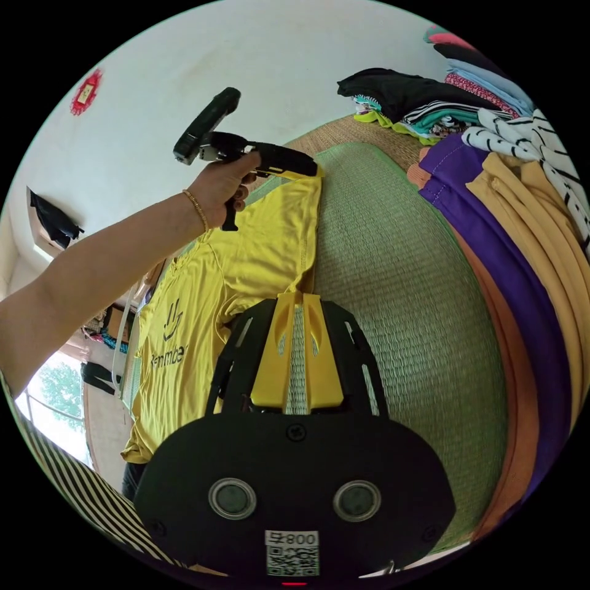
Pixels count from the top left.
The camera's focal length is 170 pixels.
Prompt: What is the Euclidean distance between pixel (388, 203) and pixel (158, 386)? Measure in mm. Just the number.
Response: 666

Prompt: which one closer to camera, pixel (388, 203) or pixel (413, 358)?
Response: pixel (413, 358)

Prompt: What's nearer the camera in this picture, pixel (407, 369) or pixel (249, 275)?
Response: pixel (407, 369)

Prompt: What's the as-the-crow-flies distance from pixel (244, 286) to pixel (200, 318)? Measure in mm. Just the number.
Response: 148

Prompt: What distance is pixel (158, 386) from the camera at? Measure in mm. Just the number.
Response: 357

